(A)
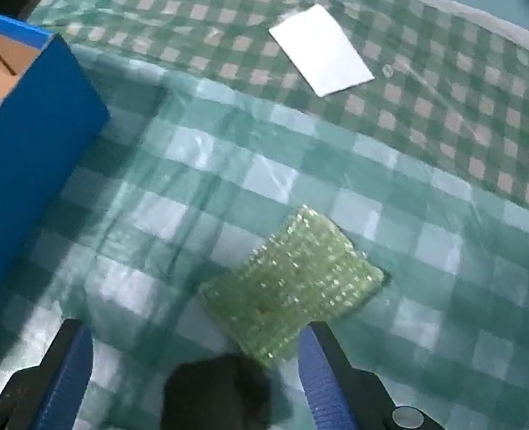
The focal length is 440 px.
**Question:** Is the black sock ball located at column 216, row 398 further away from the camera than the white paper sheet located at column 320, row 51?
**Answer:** No

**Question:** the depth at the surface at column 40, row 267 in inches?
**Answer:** 12.2 in

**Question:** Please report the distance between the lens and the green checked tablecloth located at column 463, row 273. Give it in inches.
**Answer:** 12.2 in

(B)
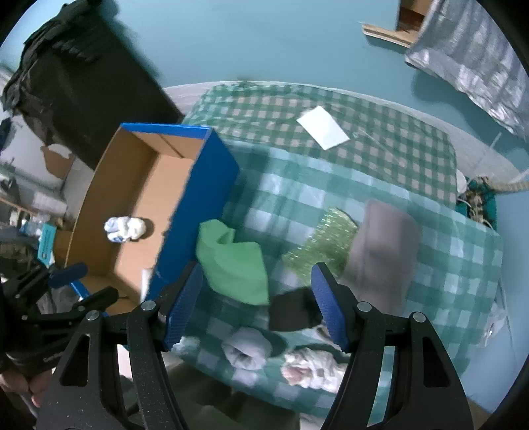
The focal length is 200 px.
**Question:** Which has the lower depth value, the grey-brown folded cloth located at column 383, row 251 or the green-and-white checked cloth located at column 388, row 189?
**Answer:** The grey-brown folded cloth

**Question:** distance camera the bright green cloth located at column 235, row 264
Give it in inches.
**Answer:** 10.6 in

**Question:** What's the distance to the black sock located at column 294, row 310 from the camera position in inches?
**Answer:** 8.8 in

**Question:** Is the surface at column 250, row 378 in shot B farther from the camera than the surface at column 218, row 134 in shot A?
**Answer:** No

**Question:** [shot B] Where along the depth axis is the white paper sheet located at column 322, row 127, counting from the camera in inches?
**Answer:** 26.5 in

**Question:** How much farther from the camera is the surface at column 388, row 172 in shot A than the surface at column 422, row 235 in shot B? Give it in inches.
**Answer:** 3.9 in

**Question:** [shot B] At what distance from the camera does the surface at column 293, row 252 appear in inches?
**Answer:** 10.3 in

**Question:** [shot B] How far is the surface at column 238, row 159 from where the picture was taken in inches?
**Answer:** 13.4 in

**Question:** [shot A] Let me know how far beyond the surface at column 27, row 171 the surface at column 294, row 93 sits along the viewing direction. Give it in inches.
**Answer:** 17.5 in

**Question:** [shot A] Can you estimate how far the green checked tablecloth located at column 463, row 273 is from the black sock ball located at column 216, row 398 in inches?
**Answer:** 7.9 in

